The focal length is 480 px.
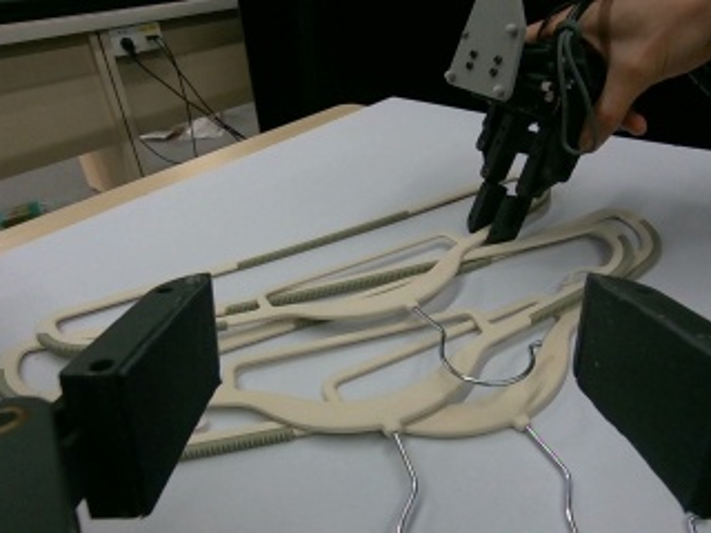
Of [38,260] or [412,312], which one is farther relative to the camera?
[38,260]

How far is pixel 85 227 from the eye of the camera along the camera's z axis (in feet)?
1.40

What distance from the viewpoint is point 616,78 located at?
0.960ft

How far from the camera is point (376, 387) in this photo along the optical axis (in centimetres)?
25.6

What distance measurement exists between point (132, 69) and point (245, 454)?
5.299ft

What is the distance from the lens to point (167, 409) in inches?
2.99

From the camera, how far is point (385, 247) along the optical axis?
0.37m

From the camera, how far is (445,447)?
223 mm

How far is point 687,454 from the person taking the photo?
0.231 ft

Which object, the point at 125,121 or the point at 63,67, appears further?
the point at 125,121

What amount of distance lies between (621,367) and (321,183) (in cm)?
40.8

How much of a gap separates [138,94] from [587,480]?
170.9 centimetres

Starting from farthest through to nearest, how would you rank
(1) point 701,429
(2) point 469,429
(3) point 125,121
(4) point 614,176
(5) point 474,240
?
(3) point 125,121 > (4) point 614,176 > (5) point 474,240 > (2) point 469,429 > (1) point 701,429

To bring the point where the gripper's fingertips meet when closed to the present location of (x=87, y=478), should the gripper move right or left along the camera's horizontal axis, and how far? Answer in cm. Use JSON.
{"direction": "left", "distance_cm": 4.9}

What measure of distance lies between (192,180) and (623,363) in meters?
0.47

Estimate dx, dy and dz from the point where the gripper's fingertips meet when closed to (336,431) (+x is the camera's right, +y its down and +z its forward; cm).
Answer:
(-2.0, 7.2, 11.7)

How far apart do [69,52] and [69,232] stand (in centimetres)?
128.1

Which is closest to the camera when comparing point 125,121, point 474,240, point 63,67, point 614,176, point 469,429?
point 469,429

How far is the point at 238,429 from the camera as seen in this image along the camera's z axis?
234 mm

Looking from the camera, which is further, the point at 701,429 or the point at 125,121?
the point at 125,121

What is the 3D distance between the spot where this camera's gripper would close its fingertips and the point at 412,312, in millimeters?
193

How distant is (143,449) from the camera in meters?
0.07

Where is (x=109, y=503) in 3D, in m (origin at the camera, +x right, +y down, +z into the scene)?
(-0.035, 0.034, 0.069)

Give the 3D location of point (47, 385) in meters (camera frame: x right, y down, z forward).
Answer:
(-0.173, 0.067, 0.268)

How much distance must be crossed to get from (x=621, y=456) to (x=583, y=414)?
0.081 ft

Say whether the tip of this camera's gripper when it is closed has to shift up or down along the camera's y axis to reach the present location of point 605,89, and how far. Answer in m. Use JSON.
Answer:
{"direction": "up", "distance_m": 0.116}

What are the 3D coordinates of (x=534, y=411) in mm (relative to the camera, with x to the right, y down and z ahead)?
(88, 71, 235)
